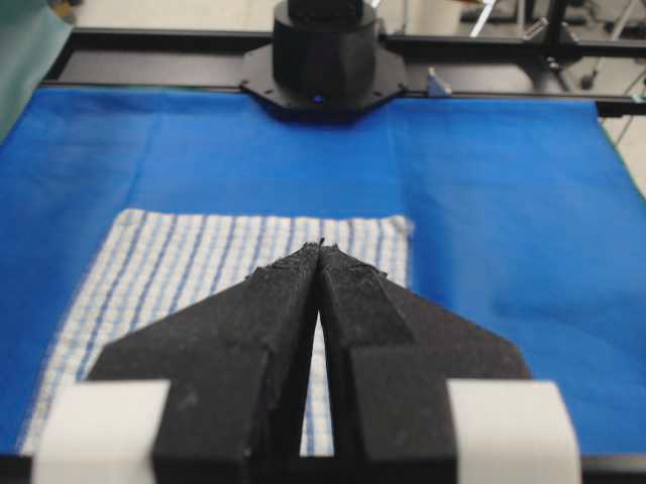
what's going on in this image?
A dark gripper with white pads points toward a striped cloth lying flat on a blue-covered table, with a black robot base at the far edge.
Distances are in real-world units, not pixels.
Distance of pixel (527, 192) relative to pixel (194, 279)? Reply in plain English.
About 32.8 centimeters, straight-line.
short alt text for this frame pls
Gripper above striped cloth on blue sheet
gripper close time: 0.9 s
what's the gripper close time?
0.9 s
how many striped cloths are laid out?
One
